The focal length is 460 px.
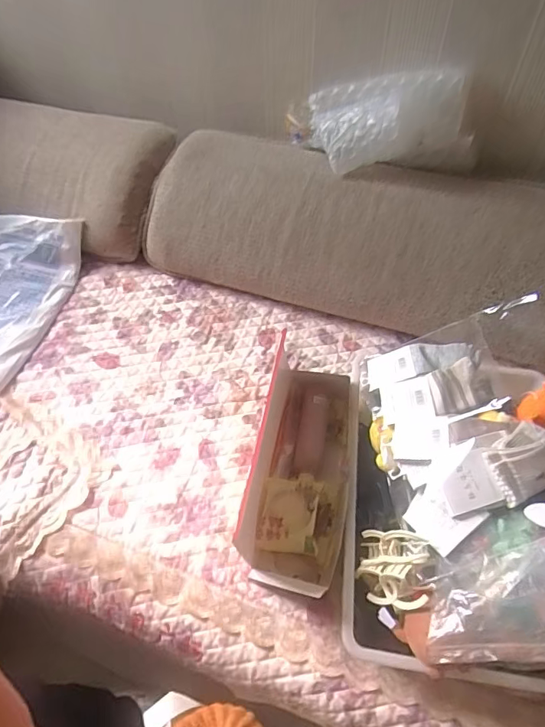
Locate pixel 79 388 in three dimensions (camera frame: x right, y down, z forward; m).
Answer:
(-0.416, 0.054, 0.996)

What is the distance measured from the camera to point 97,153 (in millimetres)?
1146

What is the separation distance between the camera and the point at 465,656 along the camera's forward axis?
1.776 feet

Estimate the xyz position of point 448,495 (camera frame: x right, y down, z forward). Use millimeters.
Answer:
(252, 189, 661)

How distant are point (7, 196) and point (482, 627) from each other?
140.5 cm

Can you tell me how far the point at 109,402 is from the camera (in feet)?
3.178

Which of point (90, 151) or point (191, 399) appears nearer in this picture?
point (191, 399)

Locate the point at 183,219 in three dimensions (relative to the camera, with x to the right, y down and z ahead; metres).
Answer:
(-0.211, -0.342, 1.096)

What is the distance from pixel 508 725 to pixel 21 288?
1.264 m

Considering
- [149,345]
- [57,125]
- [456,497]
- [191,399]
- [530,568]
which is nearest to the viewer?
[530,568]

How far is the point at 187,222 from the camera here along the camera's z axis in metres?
1.094

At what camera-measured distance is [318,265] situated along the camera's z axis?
3.321 feet

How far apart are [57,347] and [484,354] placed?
0.914 meters

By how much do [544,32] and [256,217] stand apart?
62.0 cm

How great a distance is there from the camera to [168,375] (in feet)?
3.298

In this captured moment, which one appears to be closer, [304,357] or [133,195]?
[304,357]

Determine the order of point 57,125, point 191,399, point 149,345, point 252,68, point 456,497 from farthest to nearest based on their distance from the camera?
1. point 252,68
2. point 57,125
3. point 149,345
4. point 191,399
5. point 456,497

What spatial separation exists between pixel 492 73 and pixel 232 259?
627 millimetres

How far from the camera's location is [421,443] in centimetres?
72.2

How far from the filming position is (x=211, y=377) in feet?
3.261

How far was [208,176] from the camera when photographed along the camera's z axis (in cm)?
108.9

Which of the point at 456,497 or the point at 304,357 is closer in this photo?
the point at 456,497

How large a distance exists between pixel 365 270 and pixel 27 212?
88.2cm
